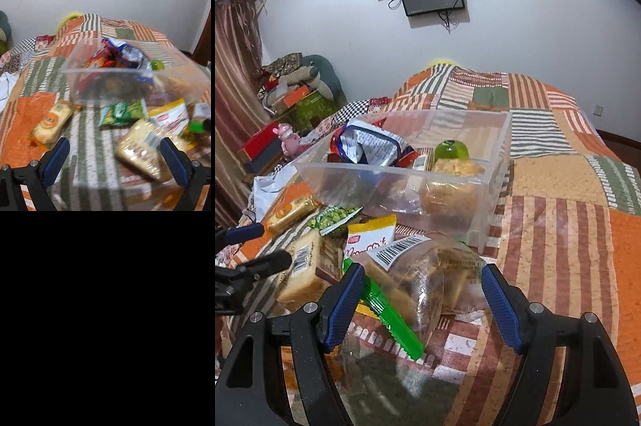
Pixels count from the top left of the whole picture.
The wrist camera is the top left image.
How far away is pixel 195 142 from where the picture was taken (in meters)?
0.14

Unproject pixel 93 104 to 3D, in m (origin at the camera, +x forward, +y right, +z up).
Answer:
(0.203, -0.022, 0.002)

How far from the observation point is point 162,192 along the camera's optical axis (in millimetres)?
104

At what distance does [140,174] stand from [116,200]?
0.04 metres

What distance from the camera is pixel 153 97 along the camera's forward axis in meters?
0.19

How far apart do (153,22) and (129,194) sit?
6.085 feet

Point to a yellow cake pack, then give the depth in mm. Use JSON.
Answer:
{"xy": [51, 124], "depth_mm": 159}

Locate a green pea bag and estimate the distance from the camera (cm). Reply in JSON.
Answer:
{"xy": [122, 112], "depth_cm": 16.6}

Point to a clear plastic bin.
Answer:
(80, 68)

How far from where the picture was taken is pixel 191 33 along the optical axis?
1.40m

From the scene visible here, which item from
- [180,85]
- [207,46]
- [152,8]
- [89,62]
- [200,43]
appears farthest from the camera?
[200,43]

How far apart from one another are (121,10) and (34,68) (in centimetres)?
142.2

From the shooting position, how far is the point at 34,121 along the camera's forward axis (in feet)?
0.61

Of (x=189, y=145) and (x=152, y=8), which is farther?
(x=152, y=8)

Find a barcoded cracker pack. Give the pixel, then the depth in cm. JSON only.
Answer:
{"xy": [146, 149], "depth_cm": 11.5}

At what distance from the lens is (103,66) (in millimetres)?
183

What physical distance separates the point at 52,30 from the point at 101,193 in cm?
162.2

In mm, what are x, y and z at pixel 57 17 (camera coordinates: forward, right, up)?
(1035, -600, 1045)

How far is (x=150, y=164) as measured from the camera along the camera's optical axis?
0.10m

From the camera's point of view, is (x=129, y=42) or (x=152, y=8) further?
(x=152, y=8)

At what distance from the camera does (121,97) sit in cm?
18.9

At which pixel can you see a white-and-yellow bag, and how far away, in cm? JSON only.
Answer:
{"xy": [171, 116], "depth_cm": 15.8}
